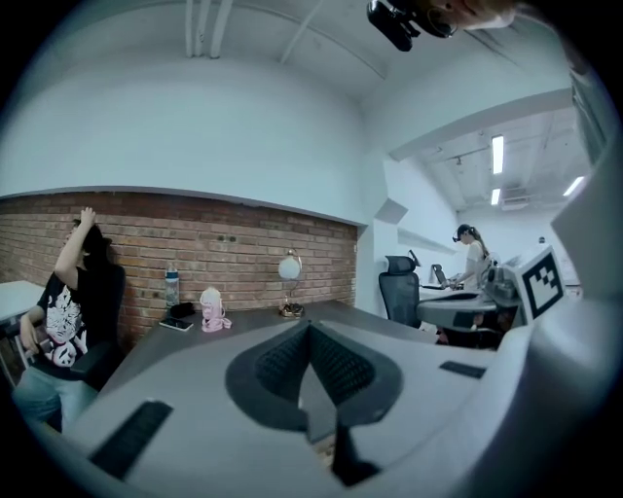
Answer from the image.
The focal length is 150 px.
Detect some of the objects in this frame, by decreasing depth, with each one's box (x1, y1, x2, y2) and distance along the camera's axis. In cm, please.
1. black office chair: [432, 264, 447, 284], 230.5 cm
2. black office chair: [379, 256, 421, 328], 107.9 cm
3. globe table lamp: [278, 249, 304, 317], 85.4 cm

